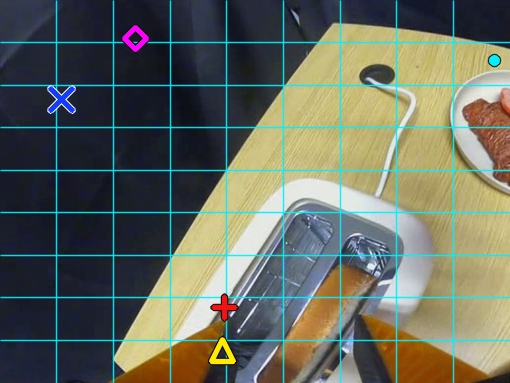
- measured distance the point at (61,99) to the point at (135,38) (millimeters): 233
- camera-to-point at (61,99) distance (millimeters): 582
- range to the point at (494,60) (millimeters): 369
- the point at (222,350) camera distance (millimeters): 115
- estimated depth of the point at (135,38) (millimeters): 642
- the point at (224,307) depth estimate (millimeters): 211
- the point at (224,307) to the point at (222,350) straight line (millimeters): 98
